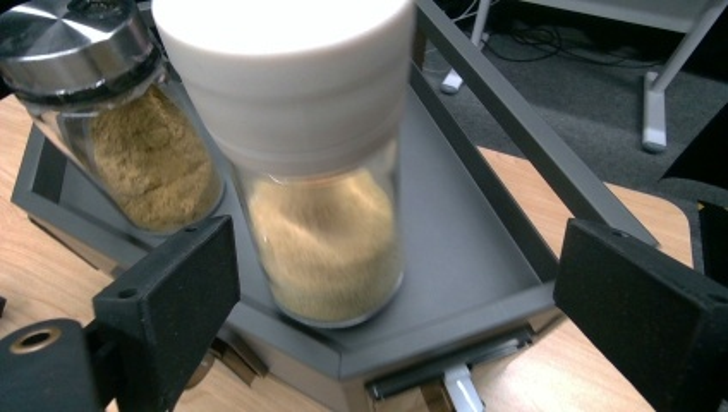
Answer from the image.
Q: From where this photo was taken, how far away is pixel column 335, row 332?
A: Around 6.3 in.
Q: Locate a steel-lidded jar and estimate the distance from the camera (inches).
A: column 110, row 121, 5.9 in
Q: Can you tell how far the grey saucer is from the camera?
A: Not found.
Q: Find the distance between the white-lidded jar at column 309, row 162 and the camera.
A: Around 3.6 in.
Q: distance between pixel column 26, row 90 and pixel column 416, row 311?
A: Around 6.8 in.
